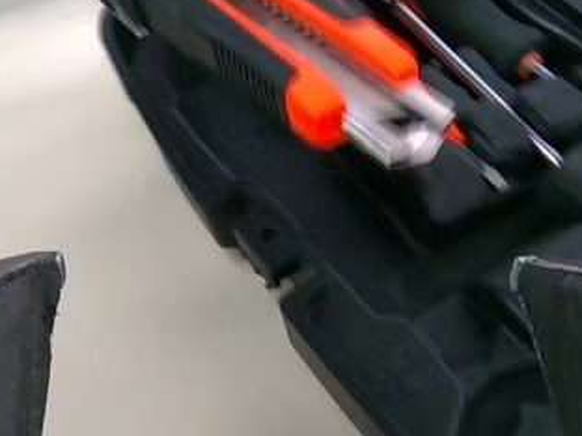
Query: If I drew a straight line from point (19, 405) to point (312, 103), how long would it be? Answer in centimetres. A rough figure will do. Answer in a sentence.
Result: distance from point (19, 405) to point (312, 103) is roughly 12 centimetres
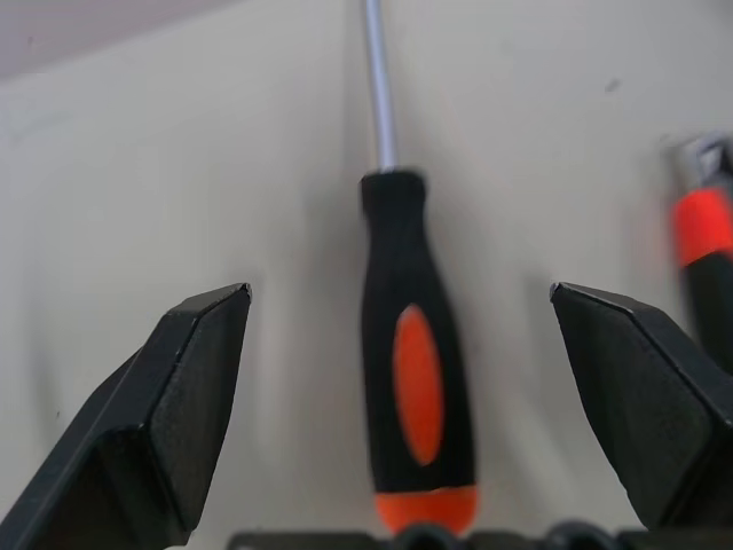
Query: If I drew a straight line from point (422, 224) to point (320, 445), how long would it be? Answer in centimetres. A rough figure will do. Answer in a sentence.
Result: distance from point (422, 224) to point (320, 445) is roughly 6 centimetres
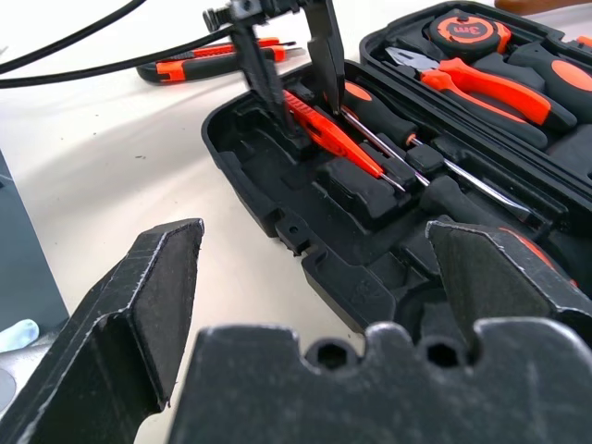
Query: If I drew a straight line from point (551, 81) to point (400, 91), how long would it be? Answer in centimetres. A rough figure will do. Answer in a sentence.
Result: distance from point (551, 81) to point (400, 91) is roughly 11 centimetres
